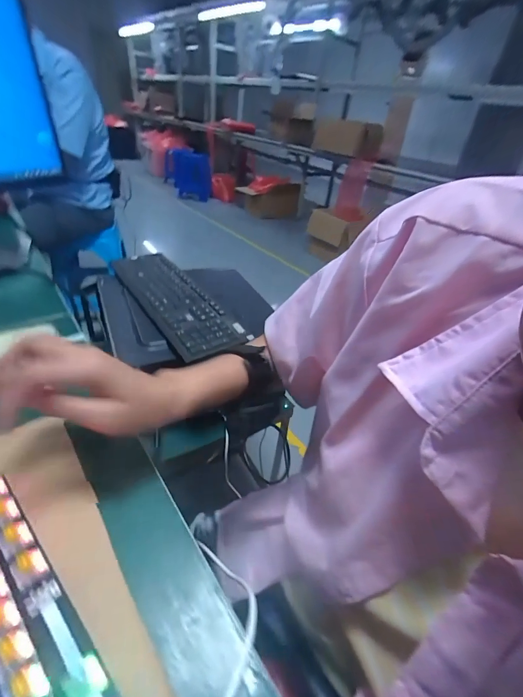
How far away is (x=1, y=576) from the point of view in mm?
192

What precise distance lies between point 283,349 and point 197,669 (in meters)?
0.24

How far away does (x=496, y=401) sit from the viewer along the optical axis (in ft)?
0.52

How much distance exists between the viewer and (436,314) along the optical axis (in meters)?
0.20

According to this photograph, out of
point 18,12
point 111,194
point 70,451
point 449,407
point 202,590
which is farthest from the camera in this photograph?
point 111,194

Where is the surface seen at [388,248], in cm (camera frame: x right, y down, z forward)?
(8.7, -6.8, 22.5)

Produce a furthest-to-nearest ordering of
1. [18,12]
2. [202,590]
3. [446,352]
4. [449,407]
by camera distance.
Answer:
[18,12]
[202,590]
[446,352]
[449,407]

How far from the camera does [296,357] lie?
12.83 inches

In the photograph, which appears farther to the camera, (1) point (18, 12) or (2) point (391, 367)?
(1) point (18, 12)

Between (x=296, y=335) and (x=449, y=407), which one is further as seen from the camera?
(x=296, y=335)

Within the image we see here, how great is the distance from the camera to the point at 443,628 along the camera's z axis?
0.633ft

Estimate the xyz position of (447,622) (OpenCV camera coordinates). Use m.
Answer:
(0.107, 0.158, 0.192)

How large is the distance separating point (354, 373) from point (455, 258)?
0.10 metres

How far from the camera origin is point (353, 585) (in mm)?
239

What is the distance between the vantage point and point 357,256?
0.812 ft

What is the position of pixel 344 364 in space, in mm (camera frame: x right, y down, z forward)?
(64, 12, 256)

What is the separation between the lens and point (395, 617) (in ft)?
0.72

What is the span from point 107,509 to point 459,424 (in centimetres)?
23.9

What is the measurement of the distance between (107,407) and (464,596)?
246 millimetres

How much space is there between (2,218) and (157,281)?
30.1 cm

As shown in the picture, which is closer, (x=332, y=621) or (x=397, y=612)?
(x=397, y=612)

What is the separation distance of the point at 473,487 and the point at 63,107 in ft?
5.42

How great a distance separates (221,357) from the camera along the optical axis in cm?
34.4
